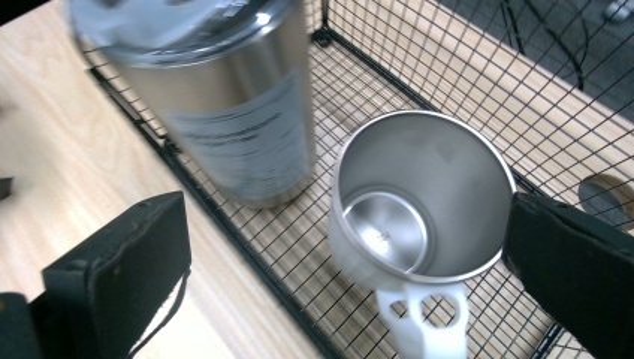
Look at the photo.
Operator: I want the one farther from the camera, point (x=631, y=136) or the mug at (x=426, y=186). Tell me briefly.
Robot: Point (x=631, y=136) is further.
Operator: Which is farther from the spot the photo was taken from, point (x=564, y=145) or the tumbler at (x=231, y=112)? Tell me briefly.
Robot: Point (x=564, y=145) sits farther back.
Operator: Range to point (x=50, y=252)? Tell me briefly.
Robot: 10.1 inches.
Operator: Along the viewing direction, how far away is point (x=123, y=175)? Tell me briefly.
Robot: About 11.1 inches from the camera.
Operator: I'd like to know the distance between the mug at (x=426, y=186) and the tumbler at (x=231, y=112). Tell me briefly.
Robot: About 5.5 inches.
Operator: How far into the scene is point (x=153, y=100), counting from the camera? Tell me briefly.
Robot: About 5.1 inches from the camera.
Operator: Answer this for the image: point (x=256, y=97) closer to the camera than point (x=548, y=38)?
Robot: yes
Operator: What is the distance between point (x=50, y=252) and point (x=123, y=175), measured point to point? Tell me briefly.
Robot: It's about 3.1 inches.
